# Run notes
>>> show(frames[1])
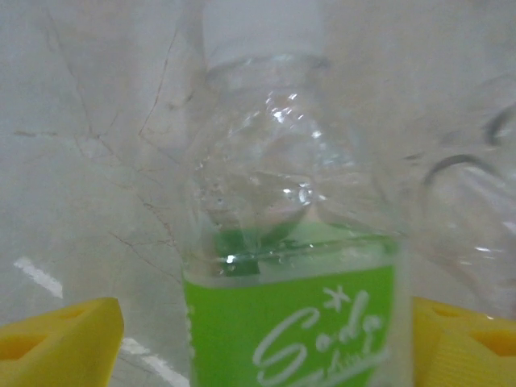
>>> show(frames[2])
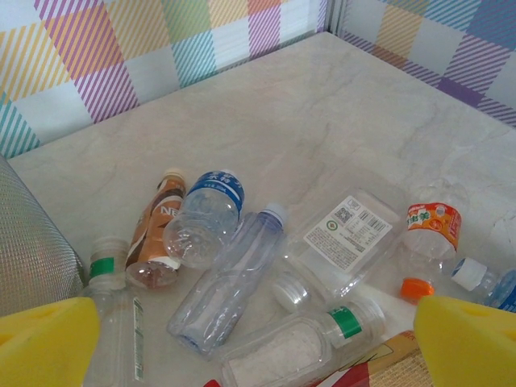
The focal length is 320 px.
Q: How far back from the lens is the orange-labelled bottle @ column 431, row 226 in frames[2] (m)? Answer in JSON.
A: {"answer_m": 0.346}
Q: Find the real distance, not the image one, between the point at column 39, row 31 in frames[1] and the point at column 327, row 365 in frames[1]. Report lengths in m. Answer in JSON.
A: {"answer_m": 0.123}
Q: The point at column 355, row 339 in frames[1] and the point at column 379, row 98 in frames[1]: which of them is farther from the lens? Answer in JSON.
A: {"answer": "point at column 379, row 98 in frames[1]"}
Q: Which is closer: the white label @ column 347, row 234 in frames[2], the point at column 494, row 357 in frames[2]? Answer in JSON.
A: {"answer": "point at column 494, row 357 in frames[2]"}
